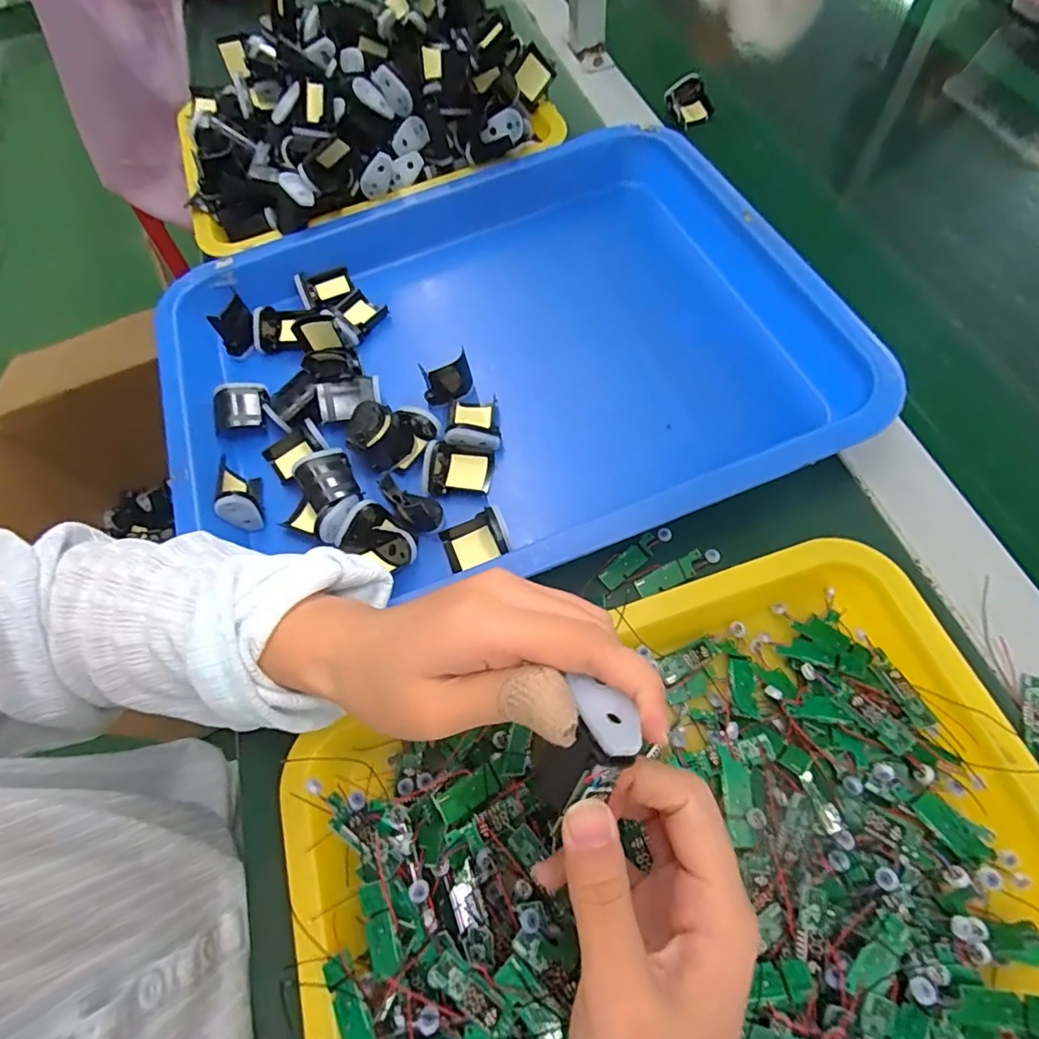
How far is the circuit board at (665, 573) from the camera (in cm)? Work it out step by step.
Edge pixels: (636, 591), (704, 559)
True size ≈ 4.4 cm
Apparent size = √((704 − 636)² + (591 − 559)²) = 75 px
Focal length ≈ 540 px
Distance = focal length × true size / apparent size = 540 × 4.4 / 75 = 31.7 cm
